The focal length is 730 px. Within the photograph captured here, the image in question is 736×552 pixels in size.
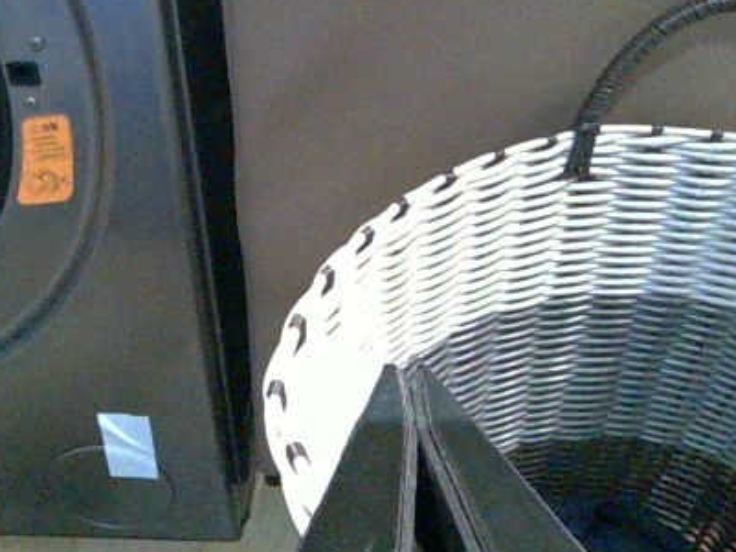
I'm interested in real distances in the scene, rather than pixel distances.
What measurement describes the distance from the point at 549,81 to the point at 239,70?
0.182m

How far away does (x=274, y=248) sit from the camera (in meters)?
0.504

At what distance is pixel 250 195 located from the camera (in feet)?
1.574

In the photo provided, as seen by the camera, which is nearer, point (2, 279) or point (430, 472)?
point (430, 472)

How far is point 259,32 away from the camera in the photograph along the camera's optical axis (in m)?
0.411

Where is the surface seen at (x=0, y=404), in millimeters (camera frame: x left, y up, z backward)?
(288, -101, -565)

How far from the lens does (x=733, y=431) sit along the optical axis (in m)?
0.540

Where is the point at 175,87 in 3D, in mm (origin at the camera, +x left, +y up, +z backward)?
(113, 110, -414)

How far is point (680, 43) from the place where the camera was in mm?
403

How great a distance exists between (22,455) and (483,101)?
1.542ft

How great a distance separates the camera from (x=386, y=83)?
42.5cm

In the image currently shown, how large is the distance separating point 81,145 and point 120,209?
48 millimetres

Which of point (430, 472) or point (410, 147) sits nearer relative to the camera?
point (430, 472)

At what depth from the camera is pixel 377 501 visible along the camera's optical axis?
0.241ft

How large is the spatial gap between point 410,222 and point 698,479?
0.367 m

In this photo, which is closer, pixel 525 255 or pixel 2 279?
pixel 525 255

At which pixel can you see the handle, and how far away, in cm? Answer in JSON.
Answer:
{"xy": [735, 4], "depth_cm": 37.8}

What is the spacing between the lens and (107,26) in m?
0.388
